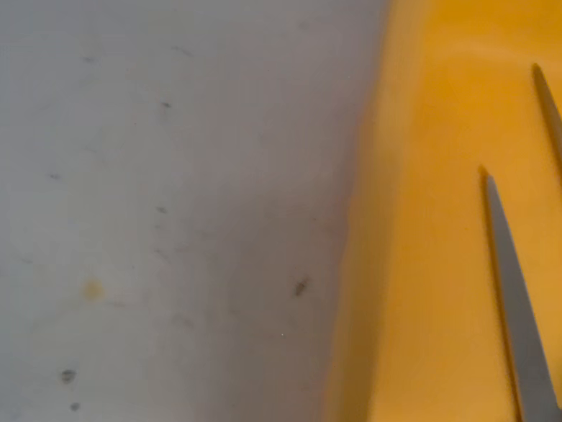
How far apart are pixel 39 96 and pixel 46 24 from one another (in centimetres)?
1.6

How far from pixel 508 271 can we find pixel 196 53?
105 mm

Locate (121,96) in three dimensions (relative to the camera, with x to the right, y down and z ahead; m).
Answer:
(-0.038, -0.026, 0.137)

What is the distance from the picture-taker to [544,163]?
0.140m

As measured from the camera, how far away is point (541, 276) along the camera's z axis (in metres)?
0.138

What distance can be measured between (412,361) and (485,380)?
24 millimetres

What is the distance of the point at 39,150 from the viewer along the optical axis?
0.440 ft

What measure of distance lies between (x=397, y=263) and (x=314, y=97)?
1.96 inches

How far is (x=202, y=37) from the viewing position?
0.139m

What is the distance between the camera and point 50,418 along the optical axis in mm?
129

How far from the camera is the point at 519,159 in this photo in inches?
5.51

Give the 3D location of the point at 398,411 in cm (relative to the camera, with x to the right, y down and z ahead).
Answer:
(3.4, 5.4, 13.1)

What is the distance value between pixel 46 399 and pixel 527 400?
0.424 feet

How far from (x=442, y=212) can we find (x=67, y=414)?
0.358ft

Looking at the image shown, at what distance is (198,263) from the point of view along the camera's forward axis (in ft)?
0.440

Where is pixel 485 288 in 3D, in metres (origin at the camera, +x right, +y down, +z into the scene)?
(0.062, 0.022, 0.136)

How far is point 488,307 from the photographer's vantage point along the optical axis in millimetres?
136

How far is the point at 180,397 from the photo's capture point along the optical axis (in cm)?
13.1
